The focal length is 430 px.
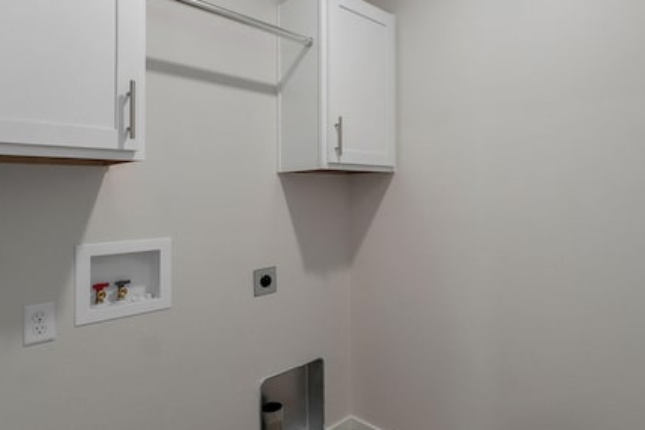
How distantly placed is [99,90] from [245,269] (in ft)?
3.18

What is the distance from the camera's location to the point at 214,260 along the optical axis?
6.11 feet

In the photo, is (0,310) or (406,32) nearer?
(0,310)

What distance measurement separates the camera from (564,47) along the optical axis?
1514 mm

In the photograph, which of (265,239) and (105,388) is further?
(265,239)

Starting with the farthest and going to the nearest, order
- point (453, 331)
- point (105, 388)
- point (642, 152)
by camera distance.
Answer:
1. point (453, 331)
2. point (105, 388)
3. point (642, 152)

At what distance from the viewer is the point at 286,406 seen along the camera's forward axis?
231 centimetres

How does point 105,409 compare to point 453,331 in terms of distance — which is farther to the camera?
point 453,331

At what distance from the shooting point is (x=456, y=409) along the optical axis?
1.95 meters

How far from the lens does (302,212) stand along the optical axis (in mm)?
2177

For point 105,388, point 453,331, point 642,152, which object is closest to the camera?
point 642,152

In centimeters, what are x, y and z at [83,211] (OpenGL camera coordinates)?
(-79, 2, -154)

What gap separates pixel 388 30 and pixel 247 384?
1.77 meters

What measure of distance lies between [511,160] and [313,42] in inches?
38.5

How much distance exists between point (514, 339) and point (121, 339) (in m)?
1.49

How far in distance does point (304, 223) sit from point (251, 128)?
0.53 meters

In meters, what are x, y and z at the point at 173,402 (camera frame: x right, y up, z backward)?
(-0.56, -0.71, -1.77)

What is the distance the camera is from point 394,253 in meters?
2.18

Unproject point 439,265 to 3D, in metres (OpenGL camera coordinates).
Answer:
(0.55, -0.23, -1.99)

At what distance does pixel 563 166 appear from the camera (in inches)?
60.8

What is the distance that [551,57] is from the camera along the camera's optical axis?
1.55m

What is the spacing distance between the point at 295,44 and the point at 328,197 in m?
0.78

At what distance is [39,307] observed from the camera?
4.82 feet
